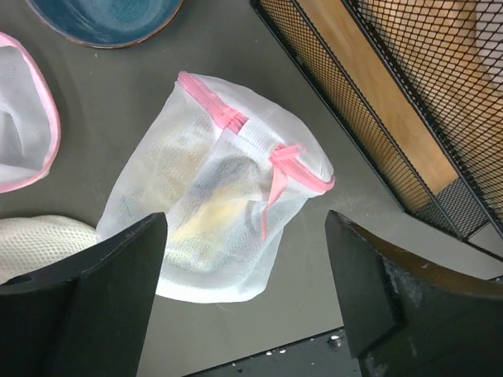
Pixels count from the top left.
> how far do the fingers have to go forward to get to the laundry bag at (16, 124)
0.151 meters
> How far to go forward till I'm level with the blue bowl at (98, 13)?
0.240 meters
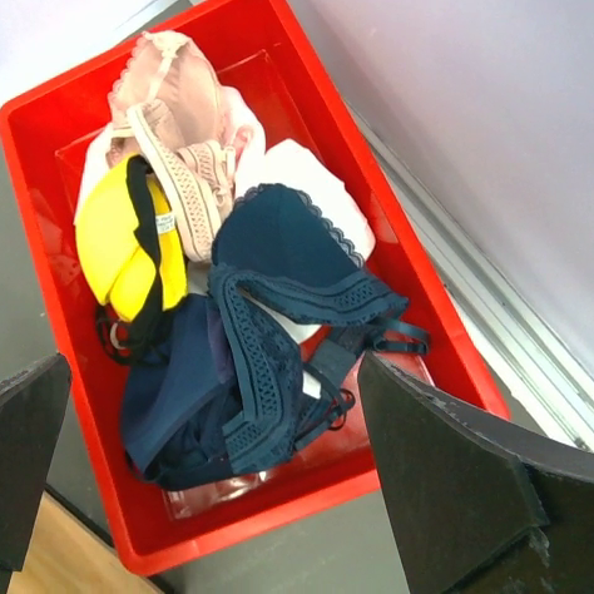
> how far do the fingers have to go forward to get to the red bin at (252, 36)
0.425 meters
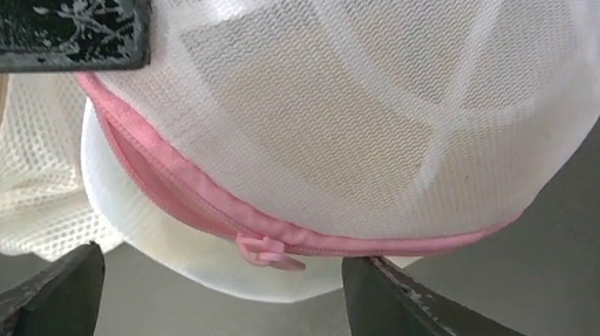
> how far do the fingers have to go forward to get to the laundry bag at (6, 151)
0.125 meters
